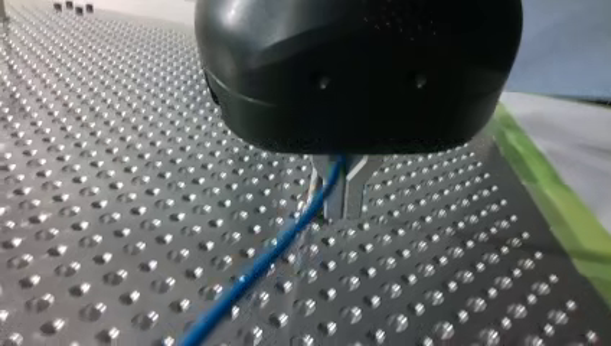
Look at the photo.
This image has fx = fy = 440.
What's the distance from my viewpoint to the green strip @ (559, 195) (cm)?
33.1 centimetres.
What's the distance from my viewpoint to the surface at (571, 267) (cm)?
24.7 centimetres.
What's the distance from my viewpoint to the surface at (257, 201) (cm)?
25.5 centimetres.
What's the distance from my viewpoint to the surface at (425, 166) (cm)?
33.7 centimetres.
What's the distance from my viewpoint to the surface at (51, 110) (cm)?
31.6 centimetres.
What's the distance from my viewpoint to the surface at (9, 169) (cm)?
24.6 centimetres.
